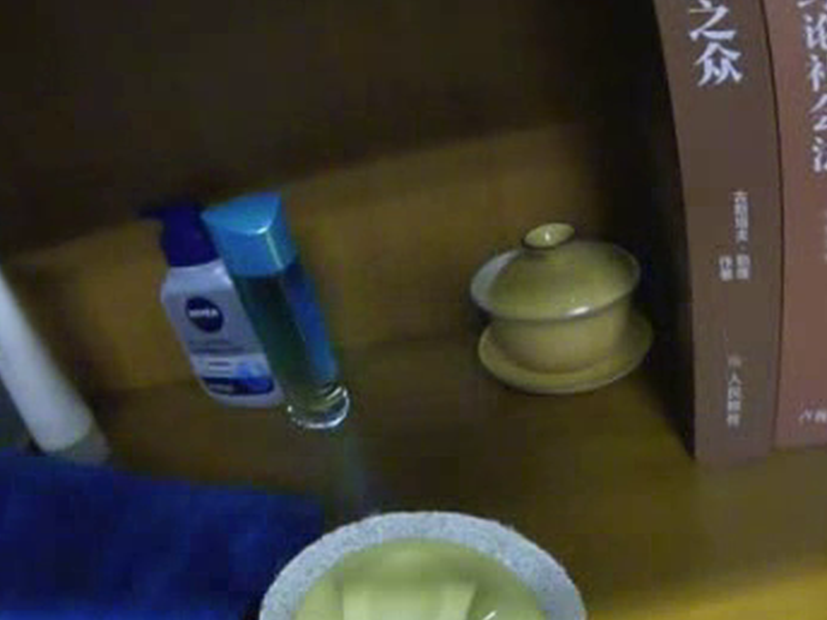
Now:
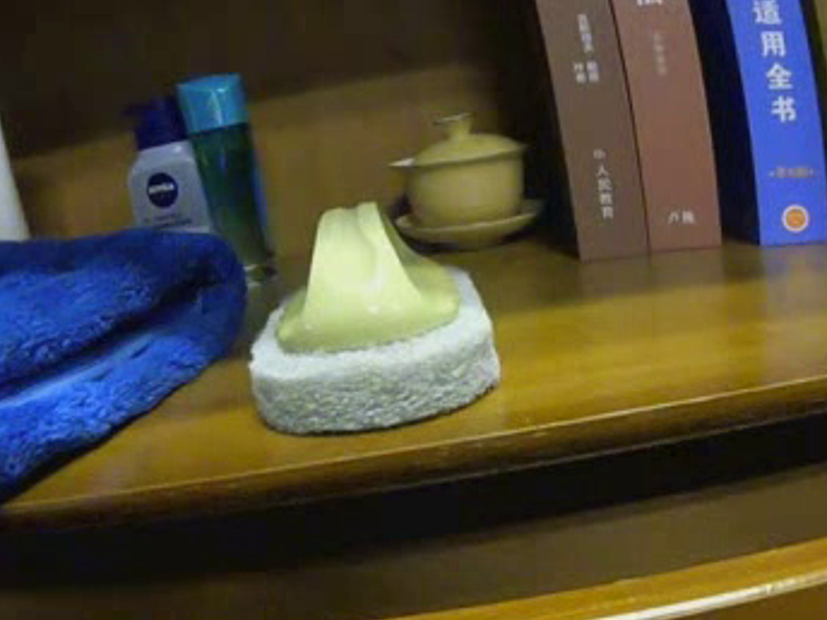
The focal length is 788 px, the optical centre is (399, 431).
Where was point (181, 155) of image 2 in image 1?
[219, 278]
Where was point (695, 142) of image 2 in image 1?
out of view
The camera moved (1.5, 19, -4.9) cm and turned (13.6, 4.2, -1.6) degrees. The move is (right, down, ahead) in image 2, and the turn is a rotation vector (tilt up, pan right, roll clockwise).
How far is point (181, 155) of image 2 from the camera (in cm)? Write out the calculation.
Same point in image 1: (219, 278)
Lens distortion: too large to triangulate
Estimated depth ≈ 43.0 cm
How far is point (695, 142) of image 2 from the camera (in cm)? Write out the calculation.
Same point in image 1: out of view, so can't triangulate
Estimated depth ≈ 33.7 cm
